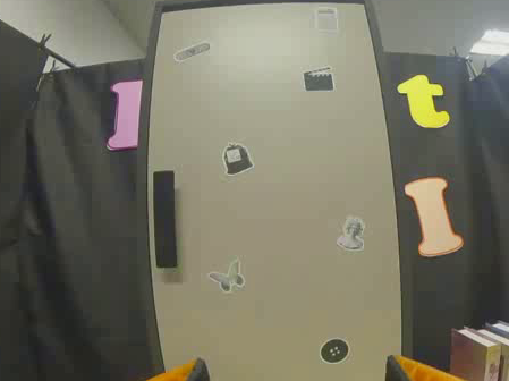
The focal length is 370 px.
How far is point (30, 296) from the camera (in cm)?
103.2
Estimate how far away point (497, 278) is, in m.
1.130
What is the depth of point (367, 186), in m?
0.529
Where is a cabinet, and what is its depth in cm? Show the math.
Location: (272, 216)
Opposite edges: (149, 234), (396, 214)
Apparent size = sqrt((396 - 149)**2 + (234 - 214)**2) = 248 px
True size ~ 35.2 cm
Depth = focal length * true size / apparent size = 370 * 35.2 / 248 = 52.5 cm
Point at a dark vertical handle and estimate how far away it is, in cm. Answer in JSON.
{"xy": [164, 219], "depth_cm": 48.7}
